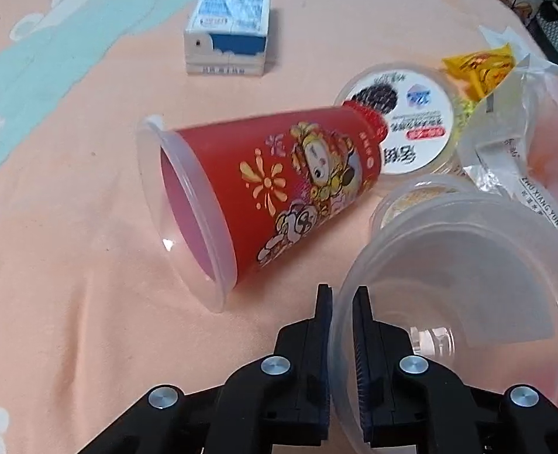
Which one is more in the foreground, the round foil-lidded tub @ (400, 127) or the red printed cup @ (275, 188)? the red printed cup
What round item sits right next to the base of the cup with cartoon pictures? A tub with a printed white lid
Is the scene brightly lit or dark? Brightly lit
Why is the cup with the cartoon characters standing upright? It isn't upright; the cup with the cartoon characters is lying on its side.
